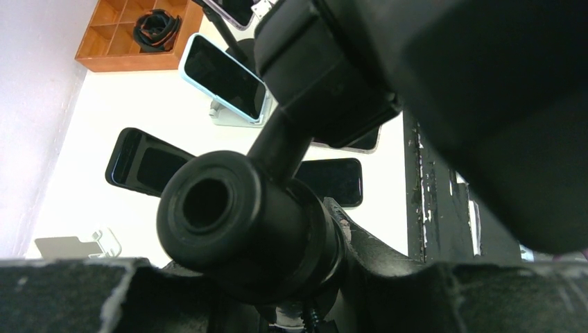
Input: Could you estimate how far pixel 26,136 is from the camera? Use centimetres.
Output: 58.9 centimetres.
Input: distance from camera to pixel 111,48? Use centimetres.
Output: 63.5 centimetres.
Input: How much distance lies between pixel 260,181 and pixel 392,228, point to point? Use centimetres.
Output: 40.0 centimetres.
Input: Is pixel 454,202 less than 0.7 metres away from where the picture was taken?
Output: Yep.
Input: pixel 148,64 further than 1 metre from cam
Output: Nope.
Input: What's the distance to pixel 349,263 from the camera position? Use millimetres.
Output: 87 millimetres.
